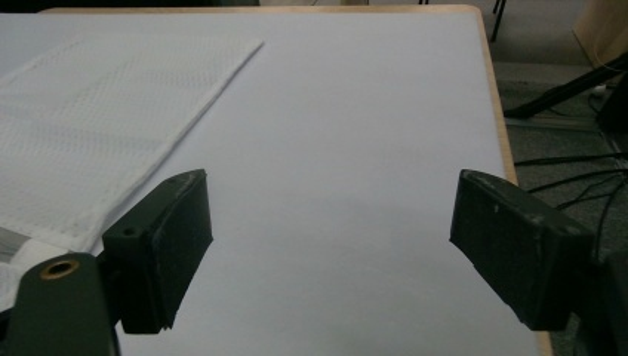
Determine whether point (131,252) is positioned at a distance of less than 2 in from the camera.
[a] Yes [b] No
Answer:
[b]
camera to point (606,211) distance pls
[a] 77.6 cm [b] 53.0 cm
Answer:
[a]
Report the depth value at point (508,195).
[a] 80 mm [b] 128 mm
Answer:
[a]
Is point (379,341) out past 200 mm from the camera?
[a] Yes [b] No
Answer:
[b]
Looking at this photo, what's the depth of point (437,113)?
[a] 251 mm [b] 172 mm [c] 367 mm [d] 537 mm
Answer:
[a]
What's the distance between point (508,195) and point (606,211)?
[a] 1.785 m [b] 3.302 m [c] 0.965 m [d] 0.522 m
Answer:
[c]
